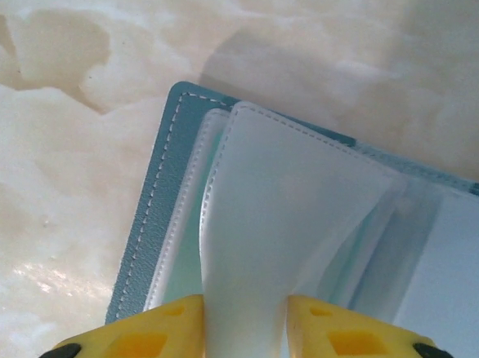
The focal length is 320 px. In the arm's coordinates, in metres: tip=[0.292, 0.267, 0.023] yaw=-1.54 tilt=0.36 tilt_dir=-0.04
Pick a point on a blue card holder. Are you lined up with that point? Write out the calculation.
Blue card holder: pixel (153, 211)
Spot straight below the gripper: (246, 291)
Gap right in the picture ~ -0.029 m
Gap up in the picture ~ 0.028 m
Picture right, in the arm's axes = (cos(yaw), sin(yaw)) = (cos(-1.54), sin(-1.54)) = (0.031, -1.000)
Picture up, in the arm's axes = (-sin(yaw), cos(yaw)) = (1.000, 0.031)
Move = gap right * picture right + gap up * picture up = -0.029 * (0.031, -1.000) + 0.028 * (1.000, 0.031) = (0.027, 0.030) m
Target = tip + move = (0.292, 0.267) + (0.027, 0.030) = (0.319, 0.297) m
Length of the move = sqrt(0.027**2 + 0.030**2) = 0.040 m
Lined up (within 0.02 m)? 0.040 >= 0.02, so no
